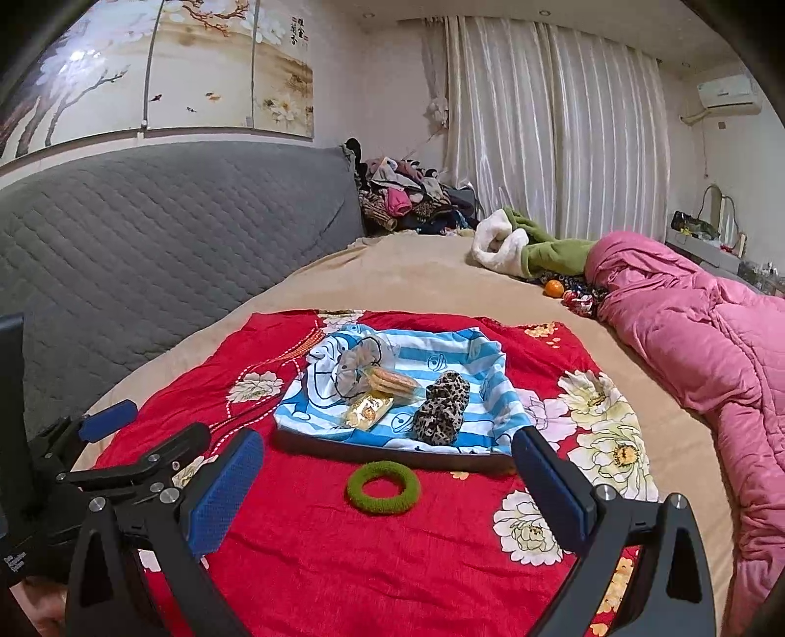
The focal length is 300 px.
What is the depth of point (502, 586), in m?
0.199
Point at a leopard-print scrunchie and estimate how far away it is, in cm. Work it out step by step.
Pixel: (442, 409)
Endpoints: (424, 401), (463, 416)
Apparent size = √((463 − 424)² + (416 − 401)²) = 42 px
Actual size ≈ 5.3 cm
Depth = focal length × actual size ÷ apparent size = 300 × 5.3 ÷ 42 = 37.9 cm
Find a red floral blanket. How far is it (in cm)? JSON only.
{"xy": [393, 554], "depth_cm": 24.2}
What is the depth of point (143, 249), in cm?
55.8
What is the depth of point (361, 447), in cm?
34.8
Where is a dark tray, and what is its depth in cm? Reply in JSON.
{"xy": [383, 453], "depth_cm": 34.6}
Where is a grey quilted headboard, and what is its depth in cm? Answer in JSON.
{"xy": [147, 235], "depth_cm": 56.5}
